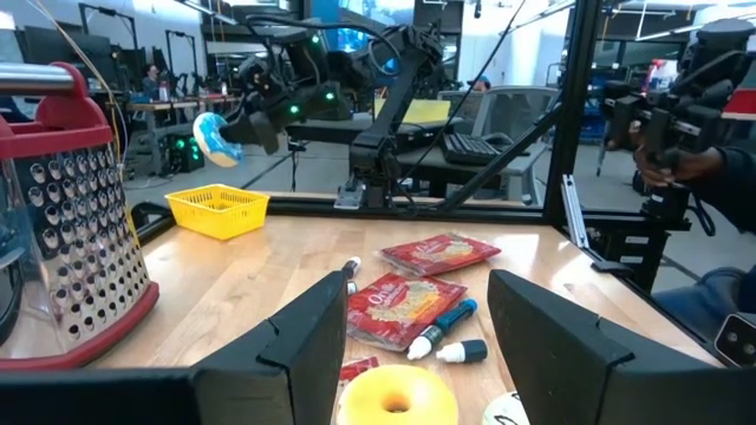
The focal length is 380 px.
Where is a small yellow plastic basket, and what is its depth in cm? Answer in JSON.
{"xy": [219, 217], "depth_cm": 60.0}
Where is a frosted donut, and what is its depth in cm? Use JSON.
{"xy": [397, 394], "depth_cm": 26.6}
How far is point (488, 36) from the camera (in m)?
3.660
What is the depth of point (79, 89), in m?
0.351
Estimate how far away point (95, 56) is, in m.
3.709
